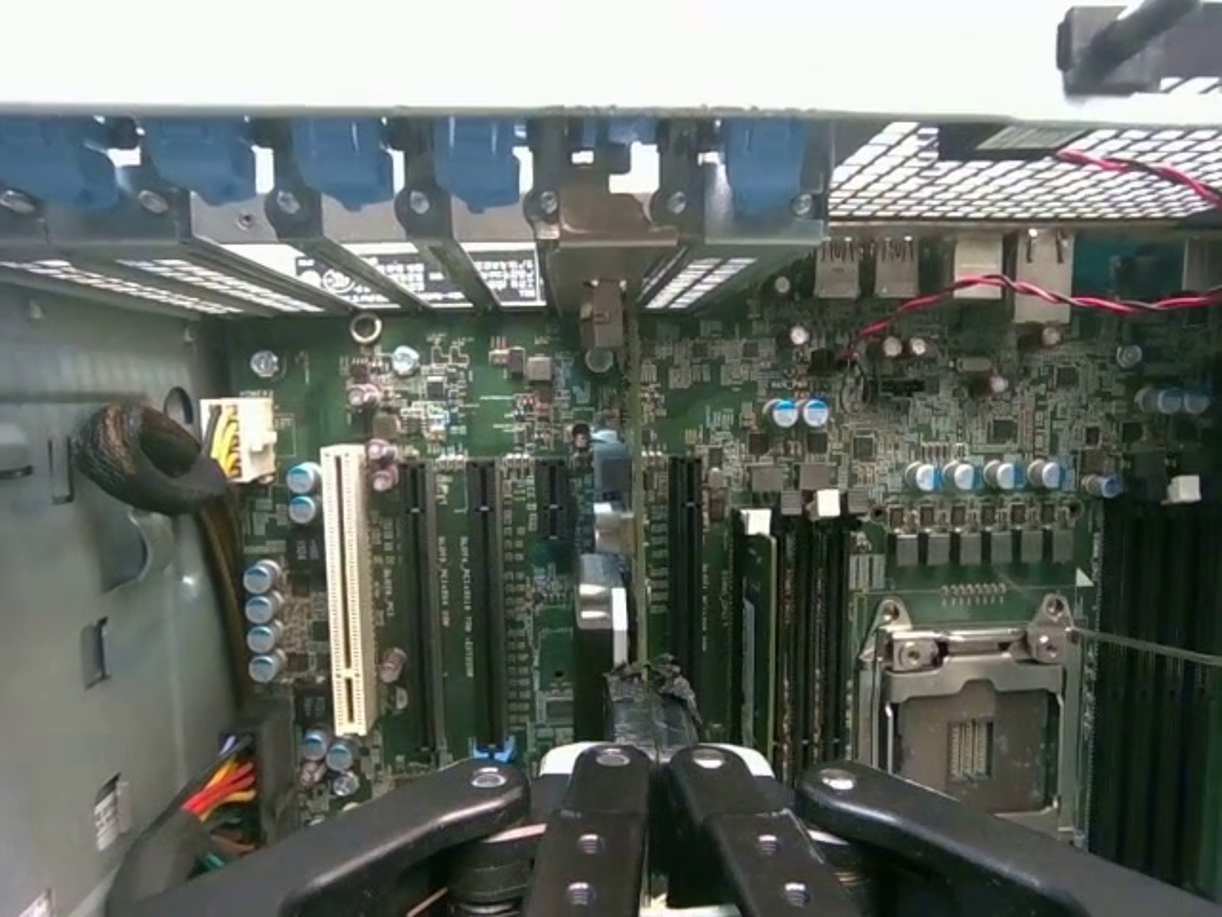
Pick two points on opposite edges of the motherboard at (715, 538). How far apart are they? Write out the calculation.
True size ≈ 27.4 cm
Edges: (244, 526), (1101, 548)
Apparent size = √((1101 − 244)² + (548 − 526)²) = 857 px
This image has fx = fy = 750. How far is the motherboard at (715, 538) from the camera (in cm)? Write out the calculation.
Depth = focal length × true size / apparent size = 750 × 27.4 / 857 = 24.0 cm
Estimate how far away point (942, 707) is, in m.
0.244
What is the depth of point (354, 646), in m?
0.221
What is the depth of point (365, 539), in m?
0.226
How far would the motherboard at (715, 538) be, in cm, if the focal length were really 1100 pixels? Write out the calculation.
Depth = focal length × true size / apparent size = 1100 × 27.4 / 857 = 35.2 cm
